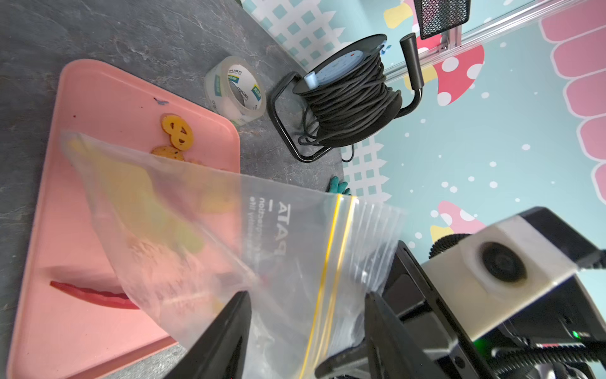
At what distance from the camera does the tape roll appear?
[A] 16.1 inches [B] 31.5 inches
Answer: A
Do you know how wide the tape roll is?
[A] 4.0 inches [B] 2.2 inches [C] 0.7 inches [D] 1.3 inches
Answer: A
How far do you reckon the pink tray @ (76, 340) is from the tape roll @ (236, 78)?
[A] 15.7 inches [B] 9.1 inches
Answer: A
